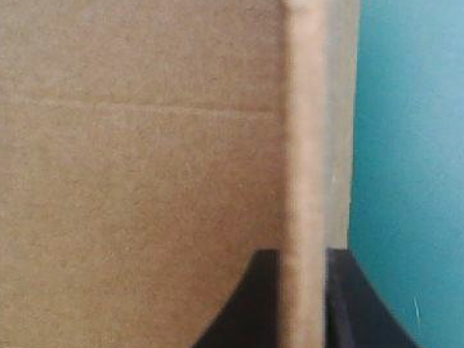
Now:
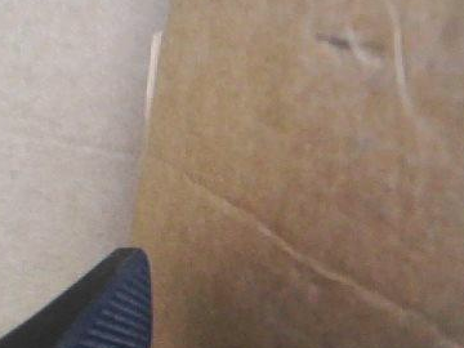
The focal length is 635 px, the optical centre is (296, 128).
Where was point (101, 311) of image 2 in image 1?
on the gripper
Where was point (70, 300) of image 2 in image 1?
on the gripper
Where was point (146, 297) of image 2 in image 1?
on the gripper
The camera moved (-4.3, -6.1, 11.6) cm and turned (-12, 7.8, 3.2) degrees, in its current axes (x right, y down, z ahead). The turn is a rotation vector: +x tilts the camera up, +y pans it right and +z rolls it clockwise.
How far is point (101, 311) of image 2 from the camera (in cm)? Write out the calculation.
Match in image 1: it moves with the camera, so can't triangulate
Estimated depth ≈ 9.5 cm
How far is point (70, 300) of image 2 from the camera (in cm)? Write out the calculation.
Match in image 1: it moves with the camera, so can't triangulate
Estimated depth ≈ 9.6 cm
